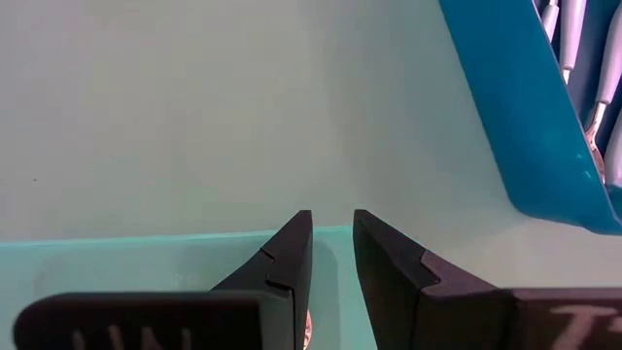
> Across and up/down, how far is the teal tray at pixel (x=171, y=262) from where the TCP is pointing?
Go 8.9cm left and 5.4cm down.
> how much further forward from the fingertips to the blue tray at pixel (x=532, y=120)
Estimated 6.9cm.
> Determine the axial distance between the fingertips and the teal tray at pixel (x=171, y=262).
I'd say 5.2cm.
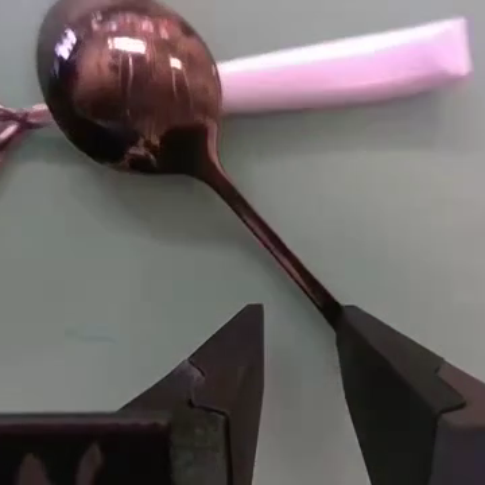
> Across and up/down, how far is the spoon at pixel (x=131, y=82) from where the TCP is pointing?
Go 4.0cm left and 5.7cm up.
> how much further forward from the fingertips to the spoon at pixel (x=131, y=82)
Estimated 0.8cm.
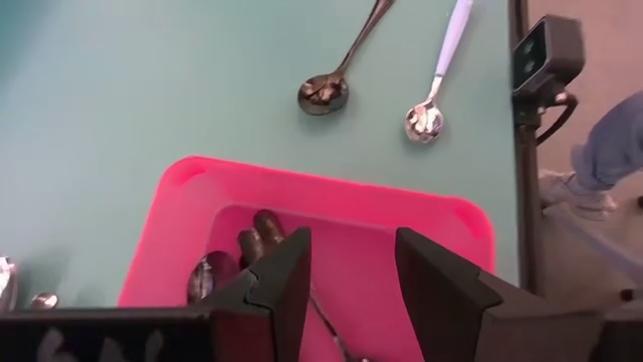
> Across and up/down, how far is the all-metal spoon at pixel (x=323, y=96) from where the TCP is pointing?
Go 1.2cm left and 3.2cm up.
> how much further forward from the fingertips to the all-metal spoon at pixel (x=323, y=96)
Estimated 17.7cm.
